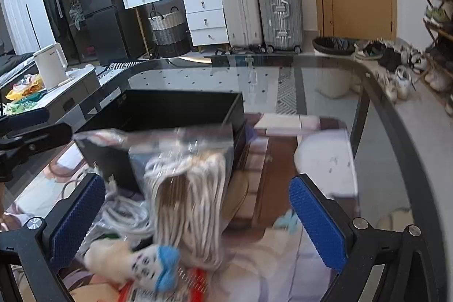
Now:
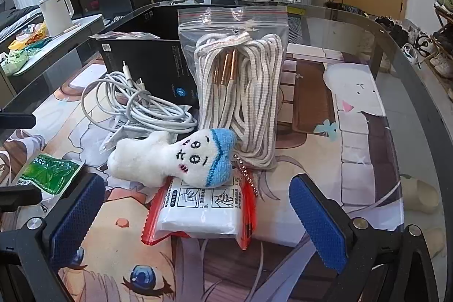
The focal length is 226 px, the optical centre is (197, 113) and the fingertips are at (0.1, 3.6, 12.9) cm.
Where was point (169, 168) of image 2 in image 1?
[128, 274]
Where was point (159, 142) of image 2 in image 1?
[121, 251]
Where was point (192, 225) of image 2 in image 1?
out of view
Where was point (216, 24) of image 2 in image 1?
[163, 147]
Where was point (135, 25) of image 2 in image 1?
[110, 111]
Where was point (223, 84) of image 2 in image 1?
[170, 205]
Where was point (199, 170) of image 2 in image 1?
[148, 281]
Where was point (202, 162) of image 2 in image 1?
[150, 276]
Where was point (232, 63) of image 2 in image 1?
[177, 187]
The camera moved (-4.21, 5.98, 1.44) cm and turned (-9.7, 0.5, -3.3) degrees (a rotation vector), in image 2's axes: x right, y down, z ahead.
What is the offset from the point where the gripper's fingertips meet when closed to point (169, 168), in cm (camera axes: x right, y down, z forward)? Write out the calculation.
In image 1: (128, 274)
Lens distortion: too large to triangulate
Depth ≈ 13.6 cm
Right of the camera = (x - centre x) * depth / focal length = (169 - 197) * 13.6 / 226 = -1.7 cm
Down from the camera = (y - centre y) * depth / focal length = (168 - 113) * 13.6 / 226 = 3.3 cm
Offset = (right, down, depth) - fingertips = (-1.7, 3.3, 13.6) - (0.1, 3.6, 12.9) = (-1.8, -0.3, 0.7) cm
Between the fingers? maybe
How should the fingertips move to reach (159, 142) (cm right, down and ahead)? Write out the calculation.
In image 1: (121, 251)
Lens distortion: too large to triangulate
Depth ≈ 14.6 cm
Right of the camera = (x - centre x) * depth / focal length = (159 - 197) * 14.6 / 226 = -2.5 cm
Down from the camera = (y - centre y) * depth / focal length = (142 - 113) * 14.6 / 226 = 1.9 cm
Offset = (right, down, depth) - fingertips = (-2.5, 1.9, 14.6) - (0.1, 3.6, 12.9) = (-2.6, -1.7, 1.7) cm
Between the fingers? no
